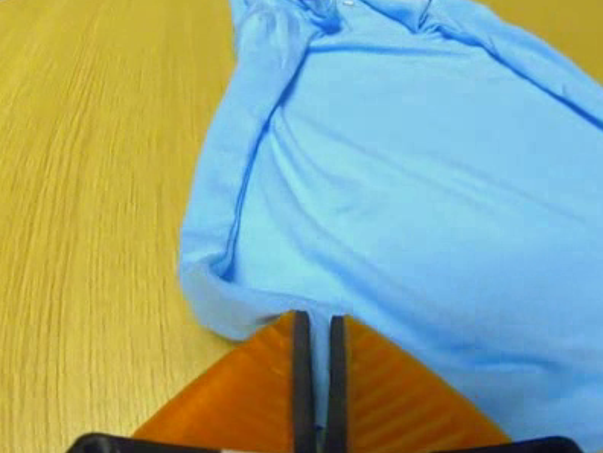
Query: distance from camera to point (495, 336)? Give it in centimeters.
Result: 18.4 cm
Query: distance from camera to point (457, 215)? Give it in centimeters.
Result: 22.4 cm
Query: distance from camera to point (352, 122)? Give it in centimeters.
Result: 26.6 cm
